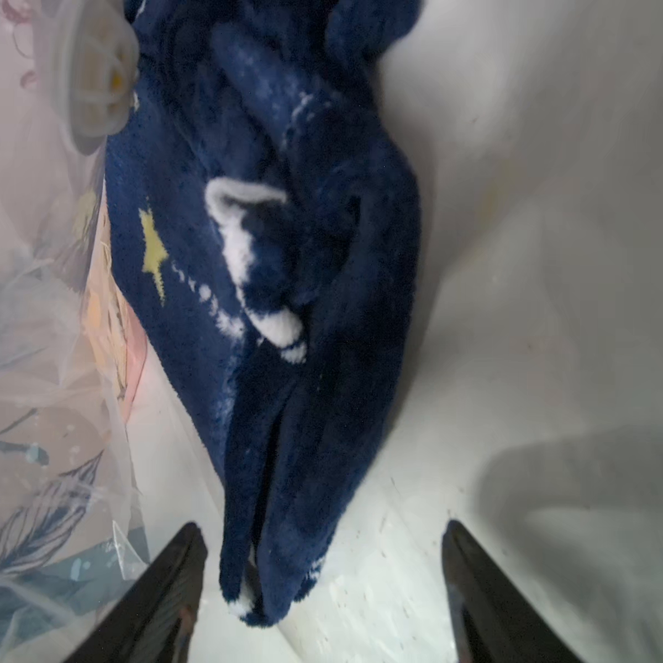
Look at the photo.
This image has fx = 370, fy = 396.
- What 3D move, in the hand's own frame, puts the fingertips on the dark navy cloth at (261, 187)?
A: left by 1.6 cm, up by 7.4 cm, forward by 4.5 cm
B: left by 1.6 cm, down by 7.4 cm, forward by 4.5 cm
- A
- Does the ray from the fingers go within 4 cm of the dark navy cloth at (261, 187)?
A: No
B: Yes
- A
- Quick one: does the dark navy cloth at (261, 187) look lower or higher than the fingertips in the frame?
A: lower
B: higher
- B
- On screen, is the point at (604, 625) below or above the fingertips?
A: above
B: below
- B
